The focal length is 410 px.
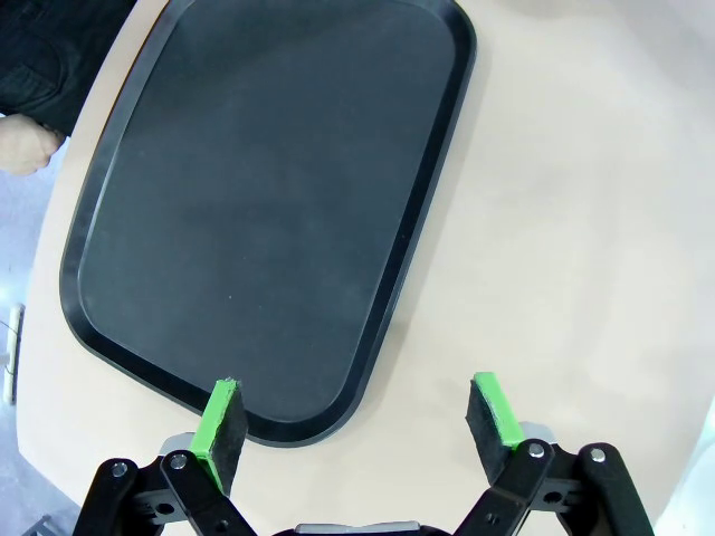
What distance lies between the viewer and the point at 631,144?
0.233 m

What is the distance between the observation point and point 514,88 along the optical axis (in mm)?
247

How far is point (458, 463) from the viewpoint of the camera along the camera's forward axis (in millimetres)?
245

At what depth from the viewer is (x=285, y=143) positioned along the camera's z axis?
0.866 ft

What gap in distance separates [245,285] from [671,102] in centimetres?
35.7

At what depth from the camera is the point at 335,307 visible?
255 millimetres

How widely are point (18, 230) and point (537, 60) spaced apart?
2000mm

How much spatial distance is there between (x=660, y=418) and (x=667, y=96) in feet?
0.815

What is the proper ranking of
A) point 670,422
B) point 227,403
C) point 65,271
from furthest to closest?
point 65,271
point 670,422
point 227,403

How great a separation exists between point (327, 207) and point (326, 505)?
0.208m

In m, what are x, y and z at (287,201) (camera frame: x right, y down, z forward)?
(-0.045, -0.049, 0.262)

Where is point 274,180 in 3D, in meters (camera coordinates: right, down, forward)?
(-0.055, -0.064, 0.264)

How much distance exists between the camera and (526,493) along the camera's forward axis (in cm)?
7.4

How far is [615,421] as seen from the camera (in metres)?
0.231

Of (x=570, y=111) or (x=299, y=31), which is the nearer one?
(x=570, y=111)

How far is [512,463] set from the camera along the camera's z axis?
0.275ft

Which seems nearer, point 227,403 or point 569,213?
point 227,403

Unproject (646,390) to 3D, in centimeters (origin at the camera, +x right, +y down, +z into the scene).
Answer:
(20.7, 8.2, 22.8)

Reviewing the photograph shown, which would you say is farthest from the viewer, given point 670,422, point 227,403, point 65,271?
point 65,271

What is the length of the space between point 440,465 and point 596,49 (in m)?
0.327

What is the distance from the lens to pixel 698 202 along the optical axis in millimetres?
224

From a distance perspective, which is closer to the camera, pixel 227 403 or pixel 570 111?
pixel 227 403

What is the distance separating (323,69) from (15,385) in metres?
2.003
